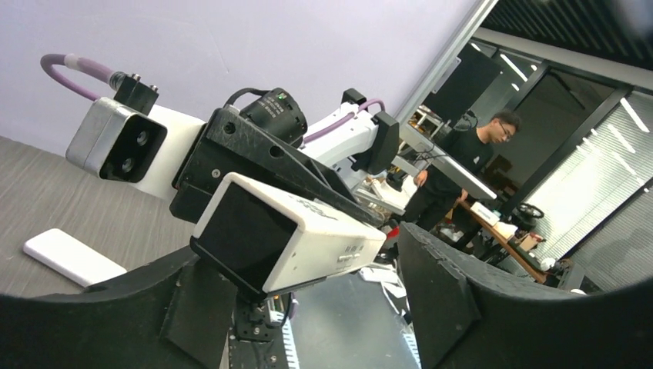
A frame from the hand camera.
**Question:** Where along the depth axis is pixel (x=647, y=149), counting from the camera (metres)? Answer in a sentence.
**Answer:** Pixel (x=647, y=149) appears at a camera distance of 3.1 metres.

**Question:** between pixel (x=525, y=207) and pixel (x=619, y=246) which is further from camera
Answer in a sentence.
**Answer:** In terms of distance to the camera, between pixel (x=525, y=207) and pixel (x=619, y=246) the larger belongs to pixel (x=525, y=207).

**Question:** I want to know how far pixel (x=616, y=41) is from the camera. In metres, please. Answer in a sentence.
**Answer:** Seen from the camera, pixel (x=616, y=41) lies at a depth of 3.2 metres.

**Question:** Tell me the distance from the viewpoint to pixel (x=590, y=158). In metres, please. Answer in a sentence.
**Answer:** The camera sees pixel (x=590, y=158) at a depth of 3.4 metres.

